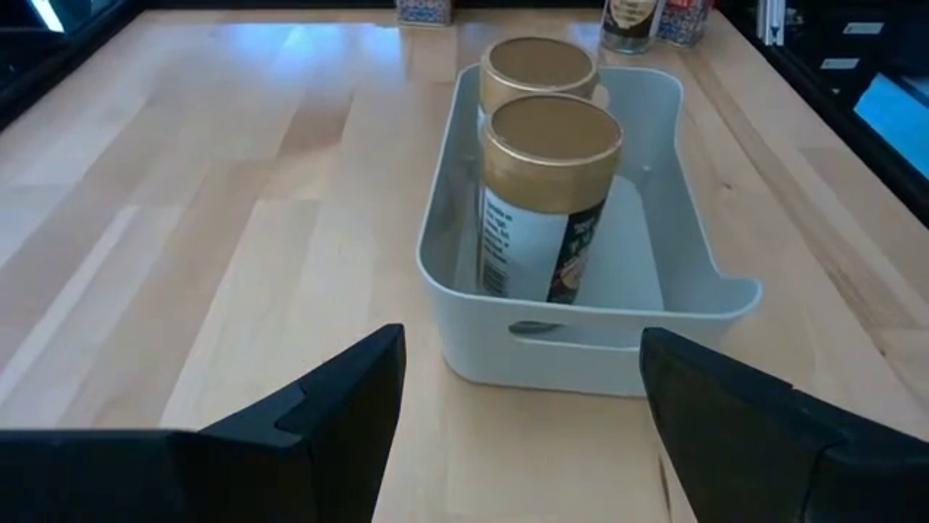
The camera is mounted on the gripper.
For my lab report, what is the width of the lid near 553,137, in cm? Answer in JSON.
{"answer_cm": 5.3}
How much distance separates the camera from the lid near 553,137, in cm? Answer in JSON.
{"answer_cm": 19.1}
